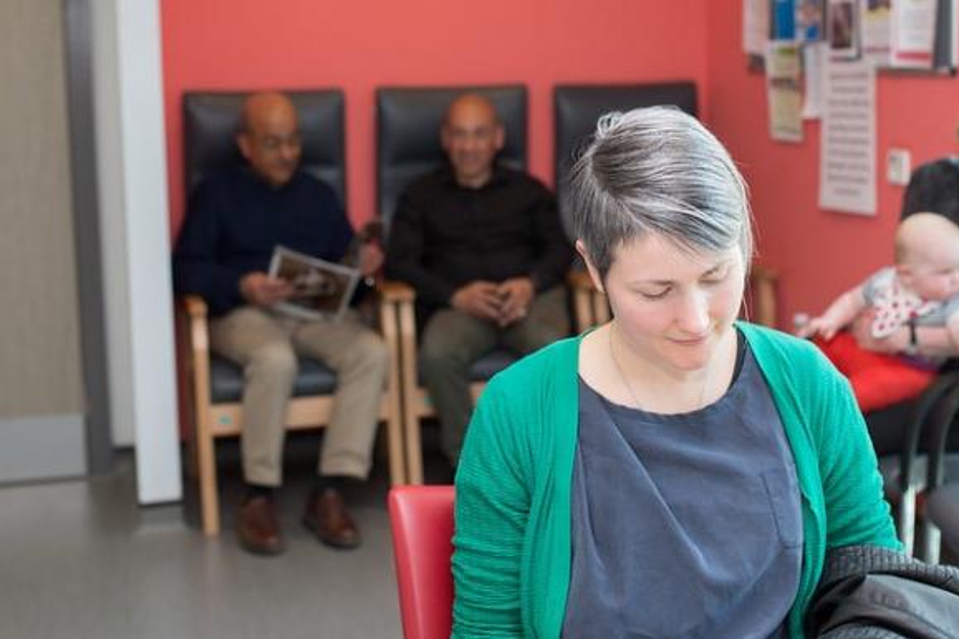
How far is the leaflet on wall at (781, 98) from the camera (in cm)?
542.4
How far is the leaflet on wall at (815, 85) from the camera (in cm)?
525.4
